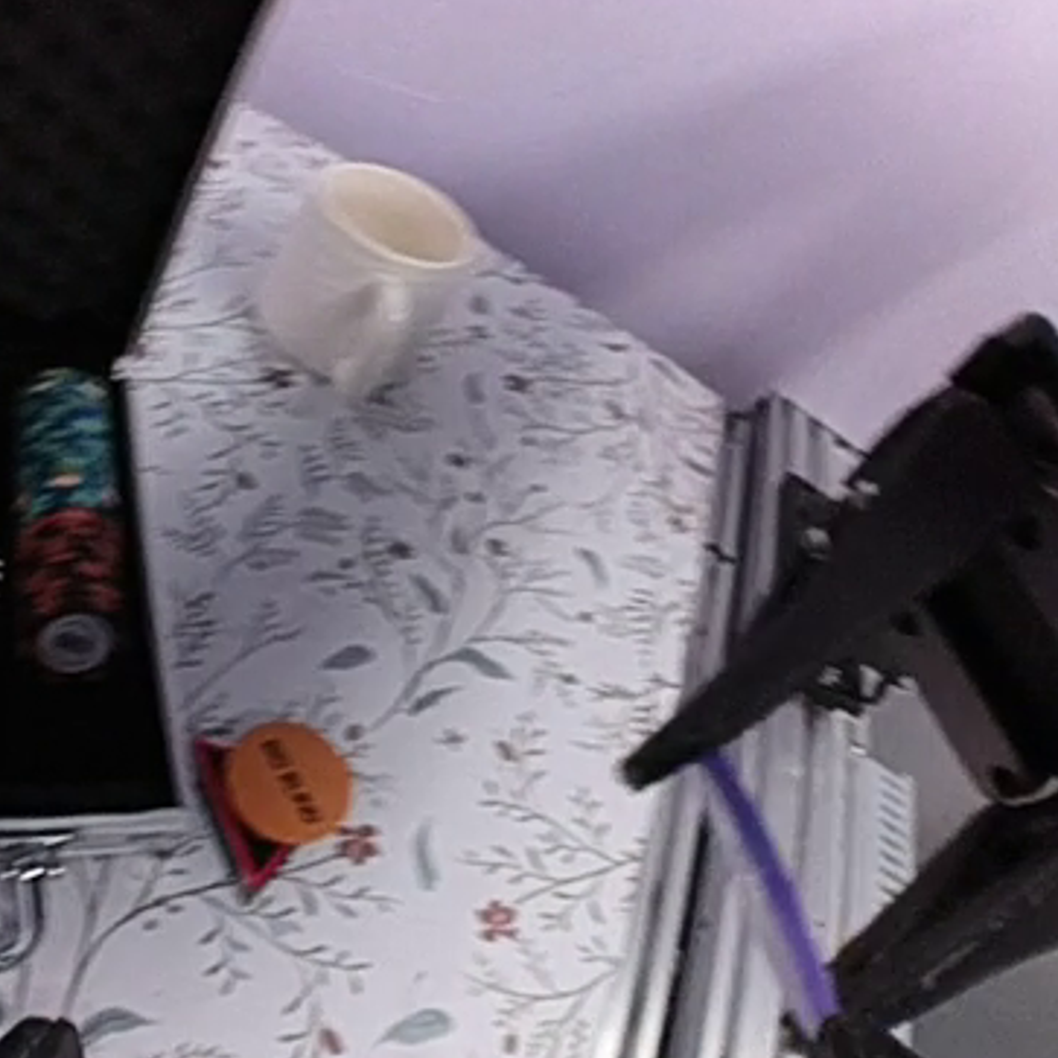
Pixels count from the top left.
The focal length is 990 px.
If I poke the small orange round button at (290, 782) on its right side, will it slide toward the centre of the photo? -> no
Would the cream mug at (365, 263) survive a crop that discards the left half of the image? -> no
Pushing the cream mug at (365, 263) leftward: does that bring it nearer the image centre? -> no
